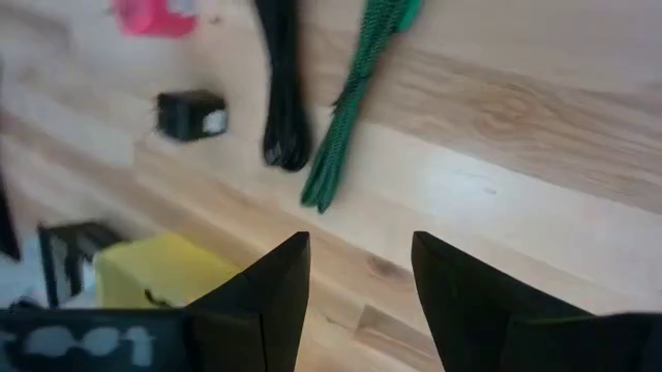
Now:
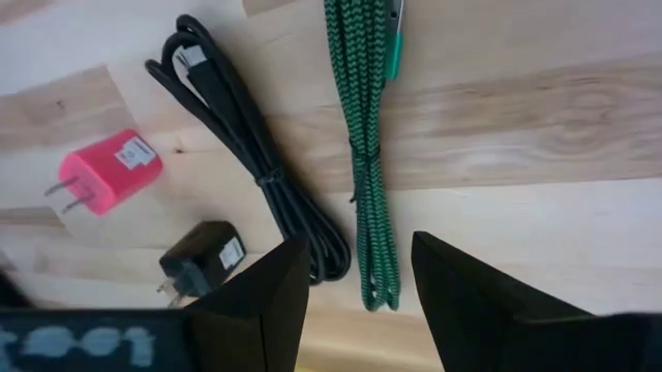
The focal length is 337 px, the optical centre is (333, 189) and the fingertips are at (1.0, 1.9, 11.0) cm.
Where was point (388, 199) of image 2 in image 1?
[356, 126]
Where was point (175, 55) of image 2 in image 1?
out of view
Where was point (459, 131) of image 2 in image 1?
[426, 92]
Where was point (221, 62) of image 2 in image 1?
out of view
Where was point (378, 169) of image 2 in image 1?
[361, 91]
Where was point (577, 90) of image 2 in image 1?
[510, 93]
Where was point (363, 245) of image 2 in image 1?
[320, 156]
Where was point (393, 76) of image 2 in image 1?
[405, 28]
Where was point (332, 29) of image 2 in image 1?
out of view
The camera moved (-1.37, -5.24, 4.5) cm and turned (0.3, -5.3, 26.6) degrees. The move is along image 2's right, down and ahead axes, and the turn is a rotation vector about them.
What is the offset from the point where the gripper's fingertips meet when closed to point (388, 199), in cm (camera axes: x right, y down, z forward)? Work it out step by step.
In image 1: (356, 126)
Lens distortion: small
Corrected for the turn = (356, 126) rotated by (-0.3, 5.3, -26.6) degrees = (356, 117)
Parallax in y = 117 - 199 = -82 px
Pixels from centre = 117 - 189 = -72 px
Depth = (focal length * move down - pixels from centre * move ahead) / parallax = (337 * (-5.24) - (-72) * 4.5) / (-82) = (-1765.88 - (-324)) / (-82) = -1441.88 / (-82) = 17.6 cm
Right of the camera = (x - centre x) * depth / focal length = (388 - 333) * 17.6 / 337 = 2.9 cm
Down from the camera = (y - centre y) * depth / focal length = (199 - 189) * 17.6 / 337 = 0.5 cm
From the fingertips = (right, down, depth) - fingertips = (2.9, 0.5, 17.6) - (1.0, 1.9, 11.0) = (1.9, -1.4, 6.6) cm
Is that point where the fingertips would close? no
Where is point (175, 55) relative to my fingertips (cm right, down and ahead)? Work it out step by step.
In image 1: out of view, so can't triangulate
Depth ≈ 15.9 cm
Right of the camera ≈ -7.6 cm
Down from the camera ≈ -6.4 cm
From the fingertips = (right, down, depth) - fingertips = (-7.6, -6.4, 15.9) - (1.0, 1.9, 11.0) = (-8.6, -8.3, 4.9) cm
Is that point where the fingertips would close? no
